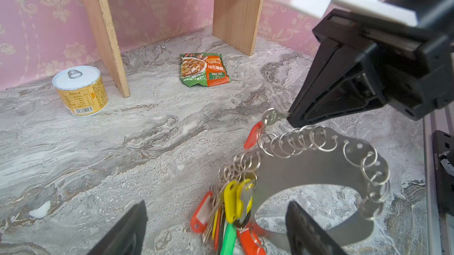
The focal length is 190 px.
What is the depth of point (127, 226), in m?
0.077
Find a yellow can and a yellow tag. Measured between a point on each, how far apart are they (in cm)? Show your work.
Yellow can: pixel (78, 84), depth ≈ 33.0 cm
Yellow tag: pixel (230, 192), depth ≈ 20.1 cm
Difference across the image ≈ 28.2 cm
Depth difference = 33.0 − 20.1 = 12.9 cm
Total distance = √(difference across the image² + depth difference²) = √(28.2² + 12.9²) = 31.0 cm
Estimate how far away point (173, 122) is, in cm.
36.6
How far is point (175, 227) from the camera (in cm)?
23.4
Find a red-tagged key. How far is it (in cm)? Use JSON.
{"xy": [202, 215], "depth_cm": 23.8}
